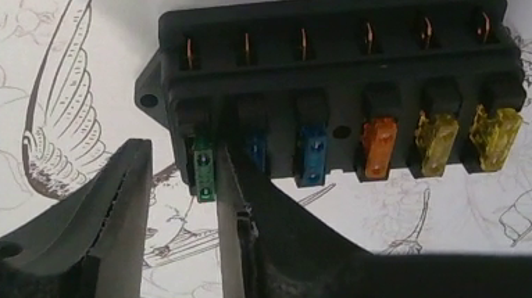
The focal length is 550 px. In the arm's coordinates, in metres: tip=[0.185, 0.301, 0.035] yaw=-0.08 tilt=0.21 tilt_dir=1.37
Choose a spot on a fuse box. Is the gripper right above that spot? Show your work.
Fuse box: pixel (338, 47)
Where the gripper would land: (168, 152)
Gap right in the image ~ 0.045 m
Gap up in the image ~ 0.025 m
Image right, in the arm's axes = (cos(yaw), sin(yaw)) = (cos(-0.08), sin(-0.08)) = (0.997, -0.080)
Image up, in the arm's axes = (-sin(yaw), cos(yaw)) = (0.080, 0.997)
Move = gap right * image right + gap up * image up = 0.045 * (0.997, -0.080) + 0.025 * (0.080, 0.997) = (0.047, 0.021) m
Goal = tip + move = (0.185, 0.301) + (0.047, 0.021) = (0.232, 0.322) m
Length of the move = sqrt(0.047**2 + 0.021**2) = 0.051 m
Lined up (within 0.02 m)? 0.051 >= 0.02, so no
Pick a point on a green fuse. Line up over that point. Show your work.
Green fuse: pixel (206, 168)
Where the gripper would land: (168, 152)
Gap right in the image ~ 0.010 m
Gap up in the image ~ -0.001 m
Image right, in the arm's axes = (cos(yaw), sin(yaw)) = (cos(-0.08), sin(-0.08)) = (0.997, -0.080)
Image up, in the arm's axes = (-sin(yaw), cos(yaw)) = (0.080, 0.997)
Move = gap right * image right + gap up * image up = 0.010 * (0.997, -0.080) + (-0.001) * (0.080, 0.997) = (0.010, -0.002) m
Goal = tip + move = (0.185, 0.301) + (0.010, -0.002) = (0.195, 0.299) m
Length of the move = sqrt(0.010**2 + (-0.002)**2) = 0.010 m
Lined up to begin with (within 0.02 m)? 0.010 < 0.02, so yes
